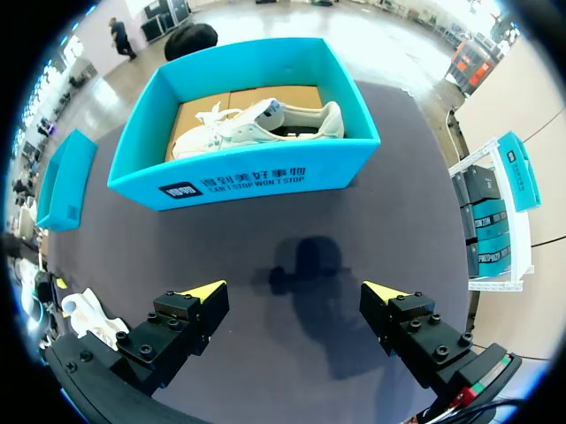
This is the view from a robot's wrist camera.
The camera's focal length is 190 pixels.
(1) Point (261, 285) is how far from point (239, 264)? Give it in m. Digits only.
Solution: 0.049
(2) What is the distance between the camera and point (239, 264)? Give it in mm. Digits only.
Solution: 285
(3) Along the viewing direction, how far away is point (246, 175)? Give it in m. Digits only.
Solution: 0.225
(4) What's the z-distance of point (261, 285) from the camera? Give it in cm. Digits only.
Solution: 27.9
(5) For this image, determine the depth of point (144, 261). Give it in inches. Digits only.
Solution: 10.7
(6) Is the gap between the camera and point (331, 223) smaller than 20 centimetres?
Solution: no
